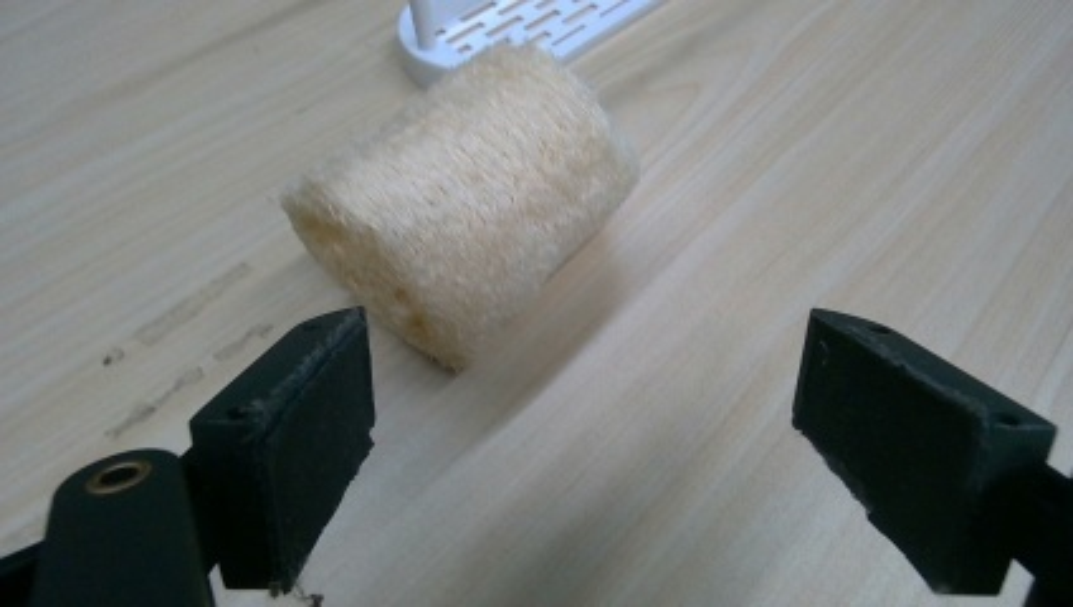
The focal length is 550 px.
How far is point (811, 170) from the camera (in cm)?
20.5
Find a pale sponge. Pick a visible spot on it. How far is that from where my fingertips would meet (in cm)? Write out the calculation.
Where the fingertips would meet: at (583, 340), depth ≈ 11.4 cm
Pale sponge: at (449, 211), depth ≈ 12.4 cm
Ahead = object depth - fingertip depth = 12.4 - 11.4 = 1.0 cm
Right of the fingertips ≈ -2.9 cm
Down from the fingertips ≈ -2.8 cm
Total distance = √(ahead² + right² + down²) = √(1.0² + (-2.9)² + (-2.8)²) = 4.2 cm
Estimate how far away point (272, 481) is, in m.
0.064
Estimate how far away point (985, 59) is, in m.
0.239
